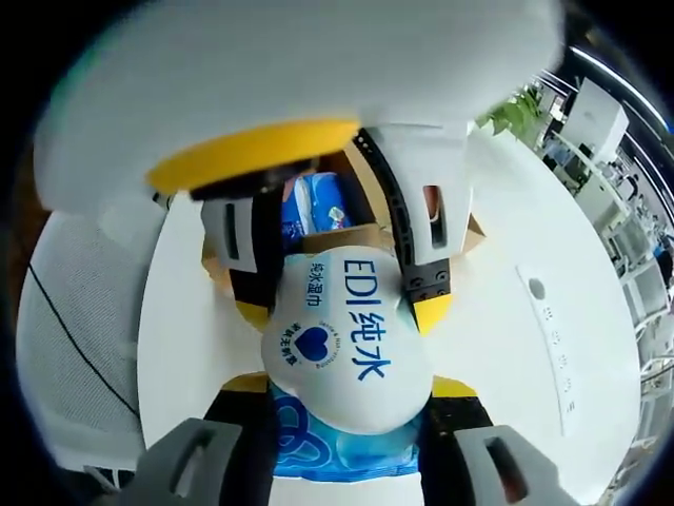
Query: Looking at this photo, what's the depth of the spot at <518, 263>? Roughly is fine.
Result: 28 cm
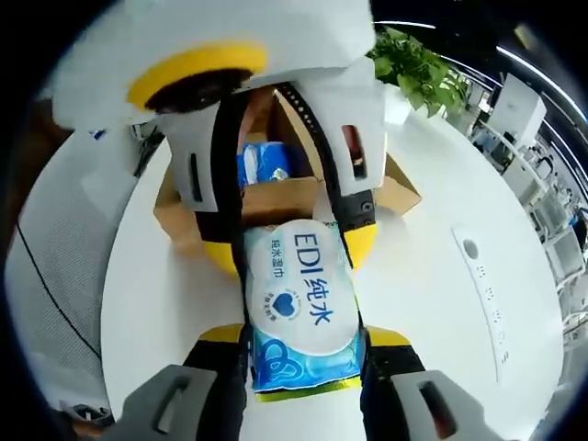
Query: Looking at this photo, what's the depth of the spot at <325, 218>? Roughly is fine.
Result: 25 cm
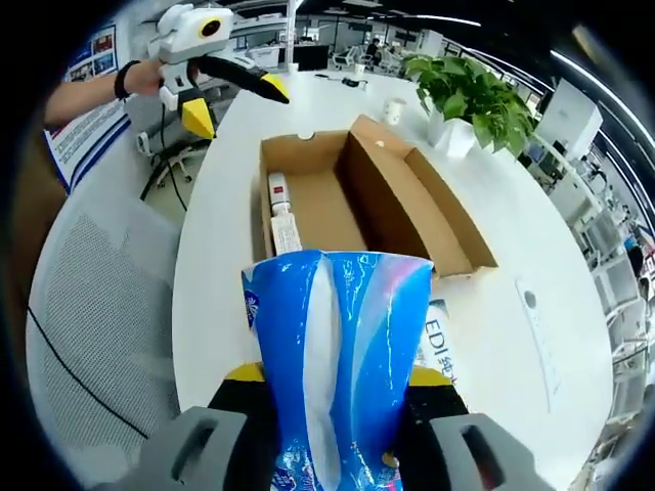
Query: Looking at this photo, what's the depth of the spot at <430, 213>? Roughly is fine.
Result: 34 cm
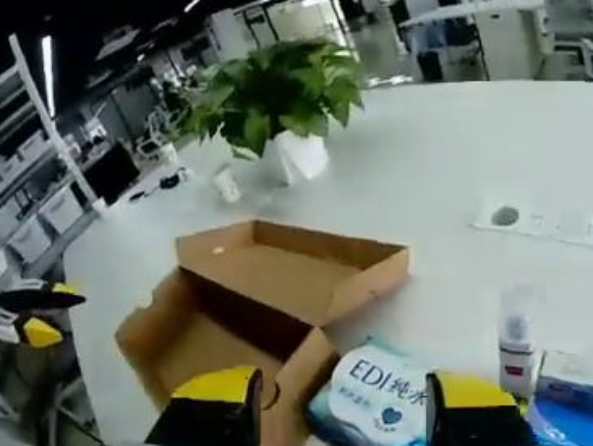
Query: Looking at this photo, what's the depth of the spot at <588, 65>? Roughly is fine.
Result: 135 cm
